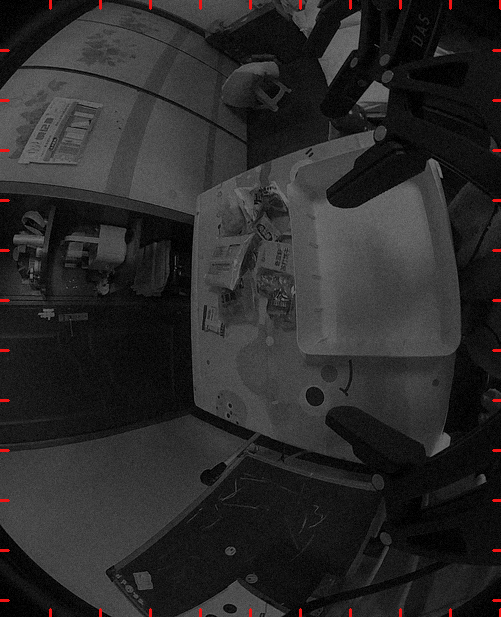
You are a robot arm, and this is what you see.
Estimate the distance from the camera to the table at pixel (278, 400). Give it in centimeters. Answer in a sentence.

The range from the camera to the table at pixel (278, 400) is 48.3 cm.

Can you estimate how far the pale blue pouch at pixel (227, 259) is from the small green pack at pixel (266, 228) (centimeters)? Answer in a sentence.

The Euclidean distance from the small green pack at pixel (266, 228) to the pale blue pouch at pixel (227, 259) measures 10.7 cm.

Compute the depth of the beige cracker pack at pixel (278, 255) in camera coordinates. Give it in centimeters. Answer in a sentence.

The distance from the camera to the beige cracker pack at pixel (278, 255) is 45.1 cm.

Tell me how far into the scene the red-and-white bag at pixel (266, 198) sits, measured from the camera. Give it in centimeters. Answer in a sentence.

The depth of the red-and-white bag at pixel (266, 198) is 43.2 cm.

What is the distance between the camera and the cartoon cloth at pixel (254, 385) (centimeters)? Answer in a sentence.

From the lens, the cartoon cloth at pixel (254, 385) is about 52.2 cm away.

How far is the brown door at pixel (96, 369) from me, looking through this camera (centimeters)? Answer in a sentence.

In camera coordinates, the brown door at pixel (96, 369) has a depth of 114.8 cm.

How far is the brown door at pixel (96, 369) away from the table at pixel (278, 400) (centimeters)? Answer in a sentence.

Measured point to point, the brown door at pixel (96, 369) and the table at pixel (278, 400) are 123.7 cm apart.

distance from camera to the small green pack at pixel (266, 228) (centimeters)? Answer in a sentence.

The distance between the lens and the small green pack at pixel (266, 228) is 46.5 cm.

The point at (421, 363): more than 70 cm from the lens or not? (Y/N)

N

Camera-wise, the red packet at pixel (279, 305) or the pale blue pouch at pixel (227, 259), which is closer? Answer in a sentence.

Of the pale blue pouch at pixel (227, 259) and the red packet at pixel (279, 305), the one nearer the lens is the red packet.

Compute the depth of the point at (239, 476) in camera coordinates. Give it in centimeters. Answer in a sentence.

In camera coordinates, the point at (239, 476) has a depth of 61.0 cm.

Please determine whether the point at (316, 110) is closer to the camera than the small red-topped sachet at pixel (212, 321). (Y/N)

N

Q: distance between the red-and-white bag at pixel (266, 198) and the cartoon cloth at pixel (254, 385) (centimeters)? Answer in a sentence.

The distance of the red-and-white bag at pixel (266, 198) from the cartoon cloth at pixel (254, 385) is about 40.3 cm.

